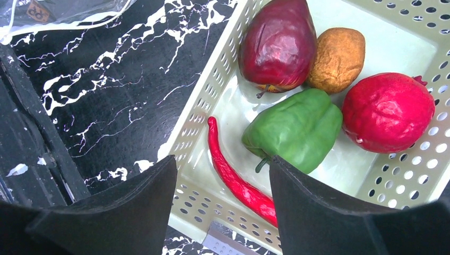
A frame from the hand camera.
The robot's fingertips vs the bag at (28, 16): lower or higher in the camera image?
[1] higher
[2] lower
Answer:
[2] lower
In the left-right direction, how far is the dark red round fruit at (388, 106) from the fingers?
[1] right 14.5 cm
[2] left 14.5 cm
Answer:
[1] right 14.5 cm
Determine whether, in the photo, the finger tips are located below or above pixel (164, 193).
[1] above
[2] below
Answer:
[1] above
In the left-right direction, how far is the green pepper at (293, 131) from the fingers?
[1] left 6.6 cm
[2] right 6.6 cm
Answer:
[2] right 6.6 cm
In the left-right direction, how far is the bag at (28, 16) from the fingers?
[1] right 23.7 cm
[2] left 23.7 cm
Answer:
[2] left 23.7 cm
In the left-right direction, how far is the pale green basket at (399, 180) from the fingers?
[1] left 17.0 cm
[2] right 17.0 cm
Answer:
[2] right 17.0 cm
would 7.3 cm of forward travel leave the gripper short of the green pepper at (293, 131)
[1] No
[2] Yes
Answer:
[1] No
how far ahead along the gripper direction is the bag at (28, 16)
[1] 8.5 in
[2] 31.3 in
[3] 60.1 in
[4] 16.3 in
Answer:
[1] 8.5 in
